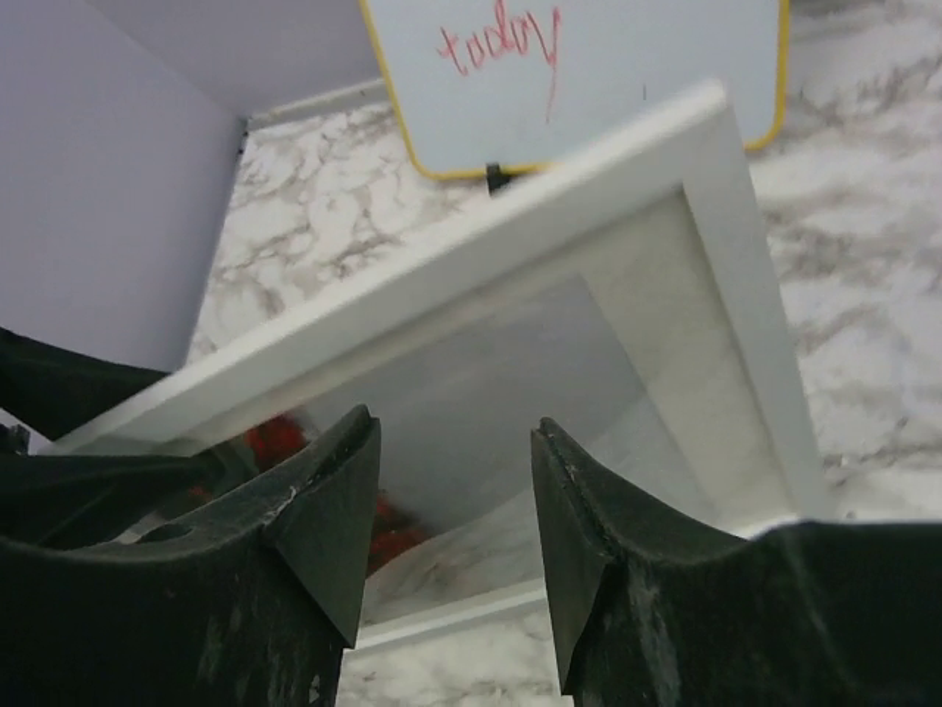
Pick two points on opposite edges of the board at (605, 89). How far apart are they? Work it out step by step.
Actual size ≈ 35.3 cm
Edges: (387, 89), (783, 89)
Size in the image = 783 - 387 = 396 px
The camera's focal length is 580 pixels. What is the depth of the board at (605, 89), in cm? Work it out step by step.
Distance from the camera = focal length × actual size / size in the image = 580 × 35.3 / 396 = 51.7 cm
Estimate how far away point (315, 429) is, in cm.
27.9
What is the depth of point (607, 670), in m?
0.074
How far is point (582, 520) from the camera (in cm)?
8.5
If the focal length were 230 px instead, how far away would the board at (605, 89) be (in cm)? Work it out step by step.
Distance from the camera = focal length × actual size / size in the image = 230 × 35.3 / 396 = 20.5 cm
